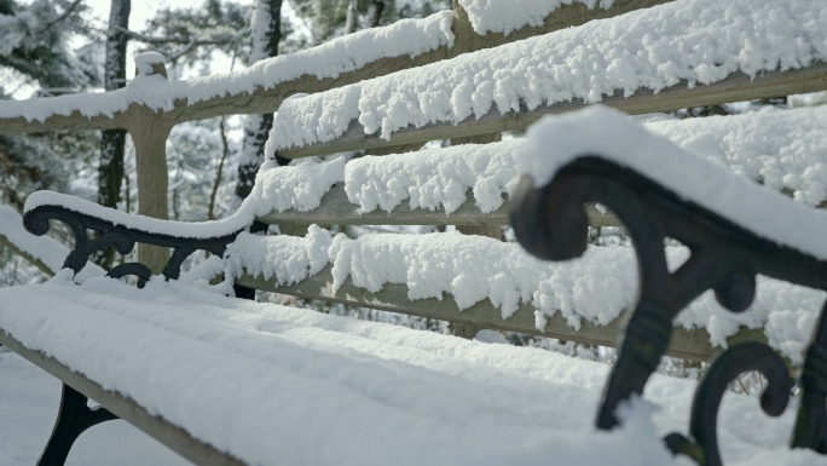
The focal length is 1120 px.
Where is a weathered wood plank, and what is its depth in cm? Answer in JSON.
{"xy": [490, 314], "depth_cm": 176.3}
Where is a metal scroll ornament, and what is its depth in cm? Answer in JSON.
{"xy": [120, 242], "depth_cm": 223.4}
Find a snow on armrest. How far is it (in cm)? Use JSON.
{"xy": [137, 220], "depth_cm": 221.9}
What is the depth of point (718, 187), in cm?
116.9
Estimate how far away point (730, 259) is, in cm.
119.1
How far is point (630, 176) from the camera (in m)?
1.150
